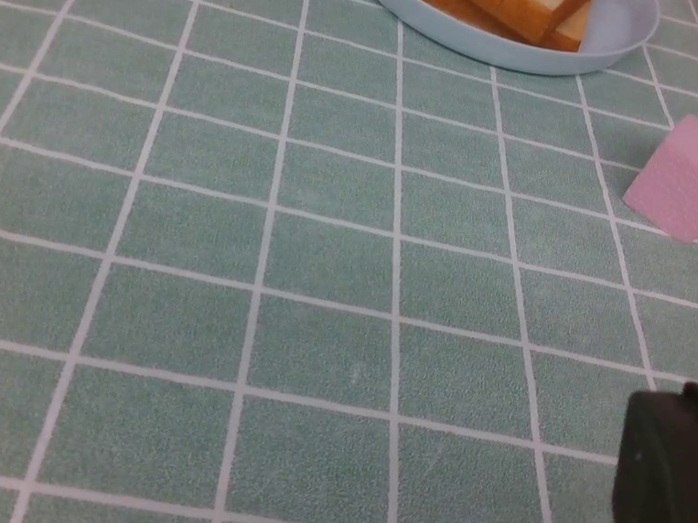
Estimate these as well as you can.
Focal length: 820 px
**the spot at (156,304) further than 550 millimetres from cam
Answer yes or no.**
No

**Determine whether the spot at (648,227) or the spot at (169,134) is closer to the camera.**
The spot at (169,134)

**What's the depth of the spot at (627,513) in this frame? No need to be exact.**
Roughly 110 millimetres

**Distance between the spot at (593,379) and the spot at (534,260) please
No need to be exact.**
Roughly 54 millimetres

